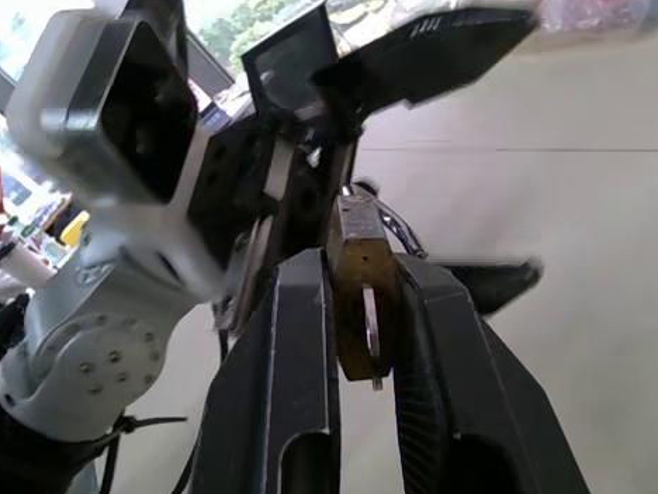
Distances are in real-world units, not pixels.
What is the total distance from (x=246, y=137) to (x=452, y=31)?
0.073 metres

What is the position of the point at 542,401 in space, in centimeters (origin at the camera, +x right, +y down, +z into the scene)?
(2.5, 1.8, 6.6)

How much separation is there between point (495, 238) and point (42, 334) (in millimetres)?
251

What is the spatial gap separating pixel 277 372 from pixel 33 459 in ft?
0.752

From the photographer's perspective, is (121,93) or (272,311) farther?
(121,93)

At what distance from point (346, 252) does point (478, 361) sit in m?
0.029

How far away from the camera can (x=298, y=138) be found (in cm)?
18.9

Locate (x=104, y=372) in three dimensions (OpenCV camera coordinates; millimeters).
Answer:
(-94, 52, 229)

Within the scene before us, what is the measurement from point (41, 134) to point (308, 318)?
10.1cm

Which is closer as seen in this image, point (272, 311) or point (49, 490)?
point (272, 311)

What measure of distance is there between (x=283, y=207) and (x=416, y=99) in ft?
0.196

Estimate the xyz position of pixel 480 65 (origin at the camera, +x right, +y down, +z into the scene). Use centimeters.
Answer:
(4.7, -5.7, 17.4)

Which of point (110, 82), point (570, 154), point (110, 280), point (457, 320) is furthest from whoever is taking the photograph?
point (570, 154)

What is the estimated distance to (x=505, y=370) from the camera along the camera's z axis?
0.068m

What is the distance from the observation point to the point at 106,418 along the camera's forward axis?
0.798 ft

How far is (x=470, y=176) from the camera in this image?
0.415m

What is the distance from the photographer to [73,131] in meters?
0.133

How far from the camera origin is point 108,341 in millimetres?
223

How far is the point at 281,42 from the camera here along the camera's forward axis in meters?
0.215

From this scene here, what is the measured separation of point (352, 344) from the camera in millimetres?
87

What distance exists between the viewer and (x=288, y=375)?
0.064 metres

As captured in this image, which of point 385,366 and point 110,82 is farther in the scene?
point 110,82

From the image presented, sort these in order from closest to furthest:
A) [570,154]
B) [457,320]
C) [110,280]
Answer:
[457,320] → [110,280] → [570,154]
